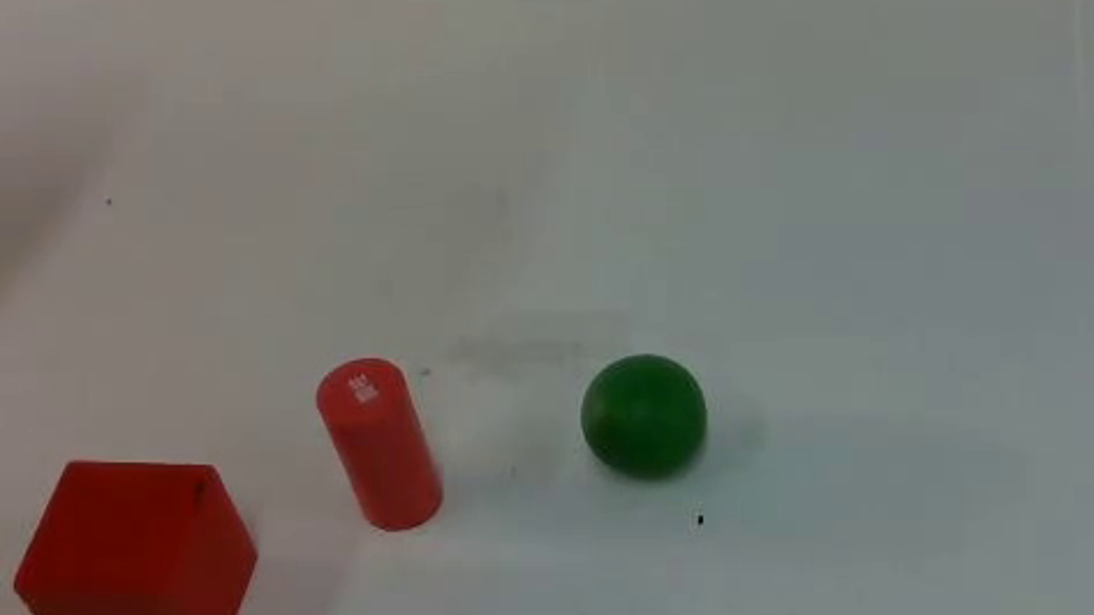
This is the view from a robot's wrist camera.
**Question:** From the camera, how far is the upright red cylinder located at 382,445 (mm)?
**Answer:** Roughly 461 millimetres.

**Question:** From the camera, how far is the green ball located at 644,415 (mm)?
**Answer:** Roughly 481 millimetres.

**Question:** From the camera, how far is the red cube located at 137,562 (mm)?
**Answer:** Roughly 425 millimetres.

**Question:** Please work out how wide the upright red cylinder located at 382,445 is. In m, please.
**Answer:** Roughly 0.028 metres.

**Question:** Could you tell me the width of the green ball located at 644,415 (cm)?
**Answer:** Roughly 4.3 centimetres.

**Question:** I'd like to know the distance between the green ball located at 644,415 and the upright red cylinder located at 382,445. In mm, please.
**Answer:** Roughly 87 millimetres.

